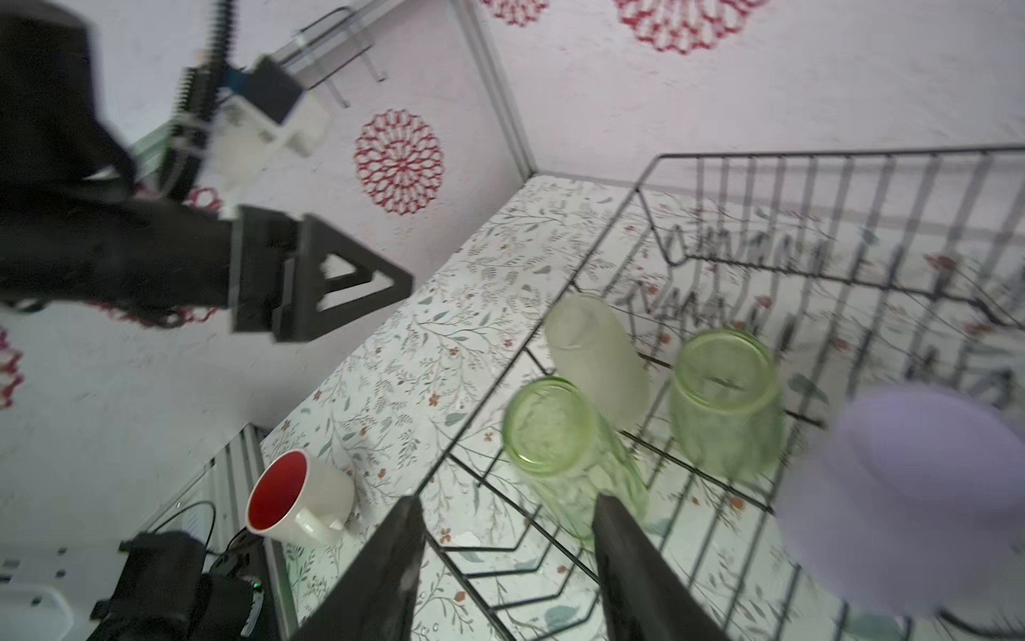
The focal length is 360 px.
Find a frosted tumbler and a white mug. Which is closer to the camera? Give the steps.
Frosted tumbler: at (592, 350), depth ≈ 27.9 cm
White mug: at (304, 492), depth ≈ 38.3 cm
Depths: 27.9 < 38.3
Closer to the camera: frosted tumbler
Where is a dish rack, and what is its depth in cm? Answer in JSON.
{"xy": [856, 255], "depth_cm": 37.9}
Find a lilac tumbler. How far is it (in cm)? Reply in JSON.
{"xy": [902, 503], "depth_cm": 14.5}
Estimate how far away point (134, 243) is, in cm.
17.6
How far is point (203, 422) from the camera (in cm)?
59.8
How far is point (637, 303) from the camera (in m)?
0.46
